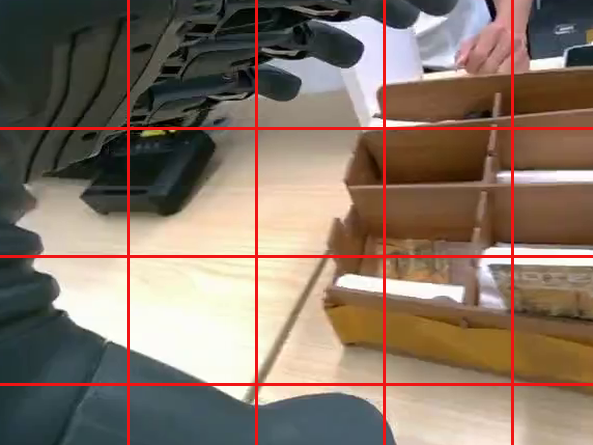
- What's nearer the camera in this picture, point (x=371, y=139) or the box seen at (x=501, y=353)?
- the box seen at (x=501, y=353)
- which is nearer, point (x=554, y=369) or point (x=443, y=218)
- point (x=554, y=369)
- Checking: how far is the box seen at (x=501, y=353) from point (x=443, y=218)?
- 0.093 metres
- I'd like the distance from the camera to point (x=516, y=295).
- 0.216 metres
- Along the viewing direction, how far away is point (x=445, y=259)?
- 0.304 metres
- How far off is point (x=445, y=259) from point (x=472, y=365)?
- 0.072 metres
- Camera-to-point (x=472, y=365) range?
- 0.282 metres
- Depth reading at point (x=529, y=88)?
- 0.278 metres
